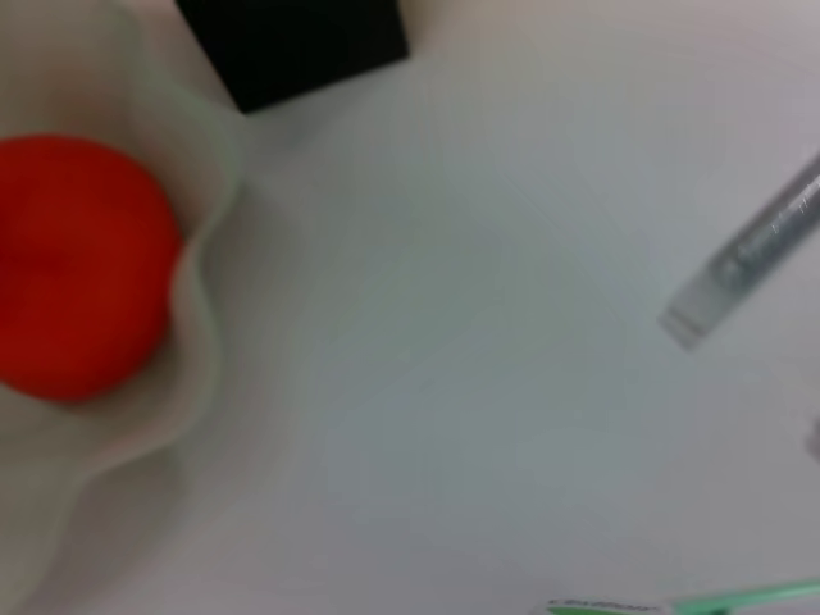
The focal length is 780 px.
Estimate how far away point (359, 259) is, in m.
0.287
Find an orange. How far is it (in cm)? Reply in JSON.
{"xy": [77, 264], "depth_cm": 23.6}
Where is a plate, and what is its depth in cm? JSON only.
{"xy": [192, 345], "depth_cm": 25.1}
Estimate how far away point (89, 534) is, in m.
0.266
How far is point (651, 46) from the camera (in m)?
0.300
